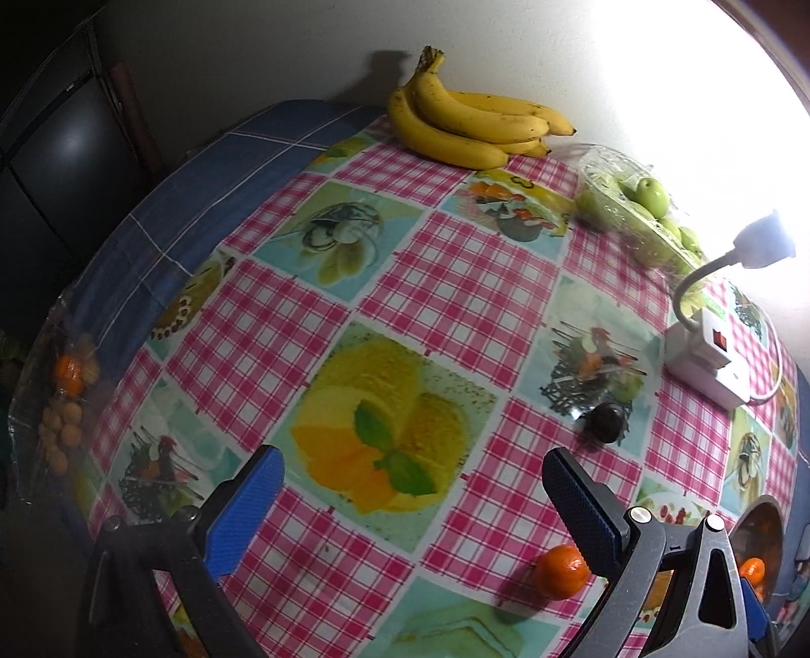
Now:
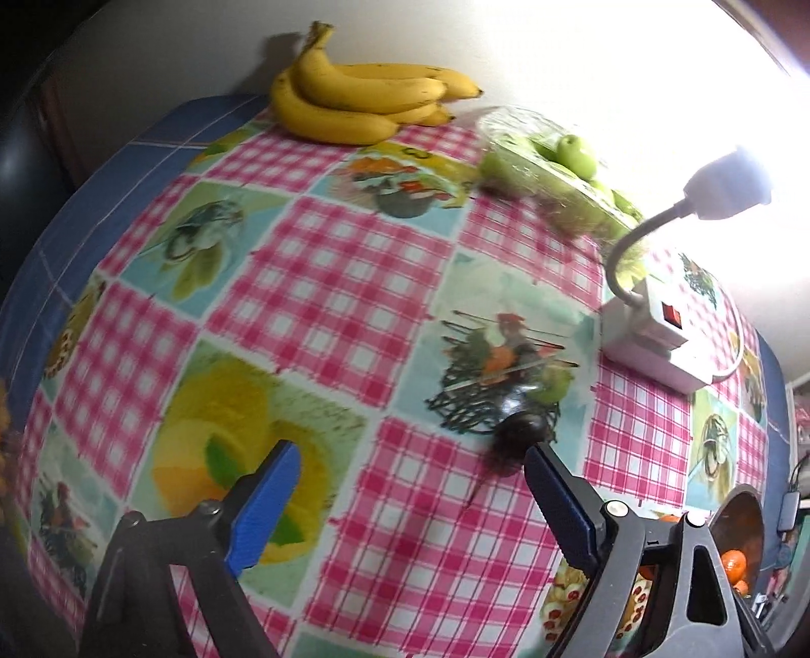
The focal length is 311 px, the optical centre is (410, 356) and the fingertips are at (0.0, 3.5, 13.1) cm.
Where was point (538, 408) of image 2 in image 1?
[617, 403]
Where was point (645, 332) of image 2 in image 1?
[699, 352]
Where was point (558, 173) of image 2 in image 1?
[638, 214]
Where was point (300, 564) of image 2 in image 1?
[429, 513]
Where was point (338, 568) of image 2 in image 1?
[461, 517]
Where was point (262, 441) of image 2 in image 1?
[411, 408]
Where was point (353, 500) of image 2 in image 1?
[481, 460]
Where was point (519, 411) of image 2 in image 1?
[604, 403]
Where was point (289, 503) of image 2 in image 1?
[429, 460]
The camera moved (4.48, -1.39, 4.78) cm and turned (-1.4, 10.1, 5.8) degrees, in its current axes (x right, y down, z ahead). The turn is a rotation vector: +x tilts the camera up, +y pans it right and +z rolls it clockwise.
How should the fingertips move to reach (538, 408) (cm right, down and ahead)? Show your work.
In image 1: (617, 403)
Lens distortion: noticeable, but triangulation still works here
Without the rotation = (617, 403) rotated by (1.4, -10.1, -5.8) degrees = (548, 375)
Parallax in y = 375 - 408 = -33 px
Pixels from centre = 375 - 356 = 19 px
Depth = (focal length * move down - pixels from centre * move ahead) / parallax = (311 * (-1.39) - 19 * 4.78) / (-33) = (-432.29 - 90.82) / (-33) = -523.11 / (-33) = 15.9 cm
Right of the camera ≈ 7.0 cm
Down from the camera ≈ 2.9 cm
From the fingertips = (right, down, depth) - fingertips = (7.0, 2.9, 15.9) - (0.0, 3.5, 13.1) = (7.0, -0.6, 2.8) cm
If I closed now, would that point be between the fingertips? no
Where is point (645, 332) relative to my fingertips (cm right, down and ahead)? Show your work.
In image 1: (699, 352)
Lens distortion: too large to triangulate
Estimated depth ≈ 15.6 cm
Right of the camera ≈ 14.9 cm
Down from the camera ≈ -1.5 cm
From the fingertips = (right, down, depth) - fingertips = (14.9, -1.5, 15.6) - (0.0, 3.5, 13.1) = (14.9, -5.0, 2.5) cm
If I closed now, would that point be between the fingertips? no
